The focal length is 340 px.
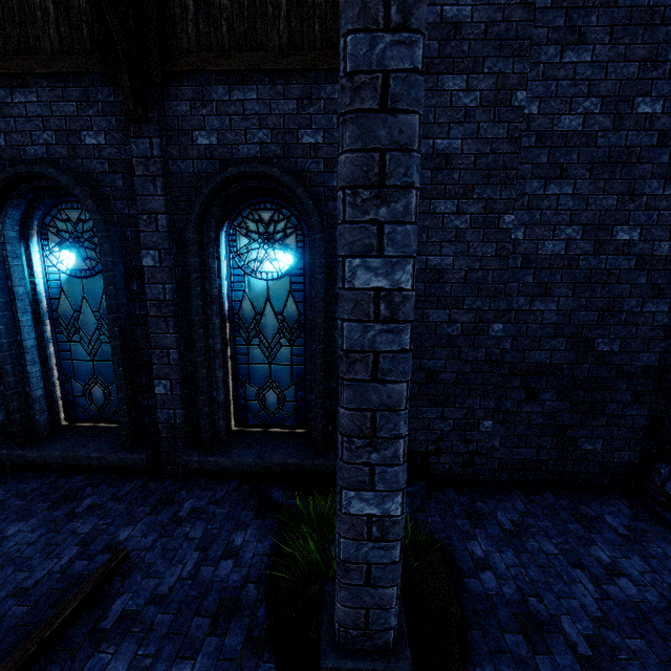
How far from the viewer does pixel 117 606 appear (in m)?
3.43

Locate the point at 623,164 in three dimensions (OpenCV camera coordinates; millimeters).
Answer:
(3760, -2239, 4383)

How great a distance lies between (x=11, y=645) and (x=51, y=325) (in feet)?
14.0

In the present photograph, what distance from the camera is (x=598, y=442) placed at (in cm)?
513

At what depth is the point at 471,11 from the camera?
413cm

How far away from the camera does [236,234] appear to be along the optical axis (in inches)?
203

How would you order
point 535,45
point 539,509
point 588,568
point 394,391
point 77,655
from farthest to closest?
point 539,509 → point 535,45 → point 588,568 → point 77,655 → point 394,391

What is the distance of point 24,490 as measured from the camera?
205 inches

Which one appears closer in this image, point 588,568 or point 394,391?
point 394,391

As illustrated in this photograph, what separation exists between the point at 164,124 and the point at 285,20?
2.04 m

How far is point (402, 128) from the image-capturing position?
1.89 meters

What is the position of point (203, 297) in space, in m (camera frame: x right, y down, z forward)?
(-1.89, -0.55, 4.82)

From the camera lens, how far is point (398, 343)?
6.98 feet

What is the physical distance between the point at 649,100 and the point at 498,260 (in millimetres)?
2595

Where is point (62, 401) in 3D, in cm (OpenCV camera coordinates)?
(-474, 114, 582)

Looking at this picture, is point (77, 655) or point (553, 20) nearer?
point (77, 655)

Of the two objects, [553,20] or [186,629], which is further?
[553,20]

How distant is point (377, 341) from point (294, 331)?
3410 mm

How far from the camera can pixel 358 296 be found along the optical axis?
2.08m

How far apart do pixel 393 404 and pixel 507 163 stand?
4008mm

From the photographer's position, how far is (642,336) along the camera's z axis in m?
4.79

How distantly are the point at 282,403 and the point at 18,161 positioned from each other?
5.13m

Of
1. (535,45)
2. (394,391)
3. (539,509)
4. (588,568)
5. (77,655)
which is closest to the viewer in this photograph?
(394,391)
